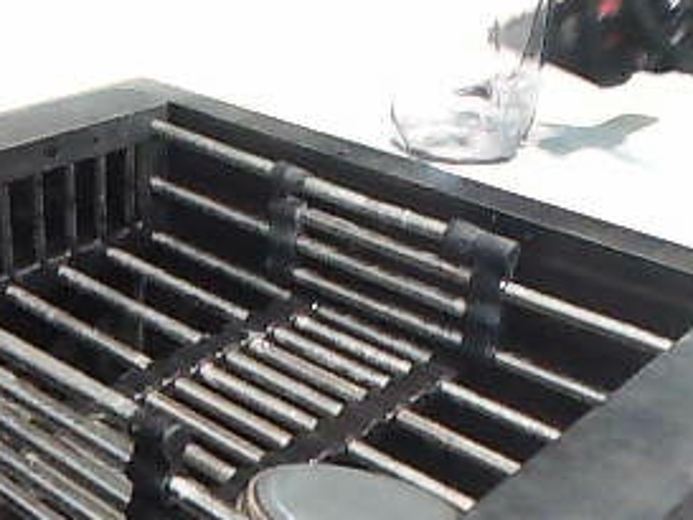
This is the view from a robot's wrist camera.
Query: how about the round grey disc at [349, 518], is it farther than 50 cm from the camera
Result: no
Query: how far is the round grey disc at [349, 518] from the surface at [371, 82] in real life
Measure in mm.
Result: 344 mm
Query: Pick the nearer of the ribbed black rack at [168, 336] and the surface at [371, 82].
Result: the ribbed black rack at [168, 336]
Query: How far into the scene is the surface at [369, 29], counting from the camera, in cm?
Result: 77.1 cm
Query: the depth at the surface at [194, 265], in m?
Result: 0.583 m
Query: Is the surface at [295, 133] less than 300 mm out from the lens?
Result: no
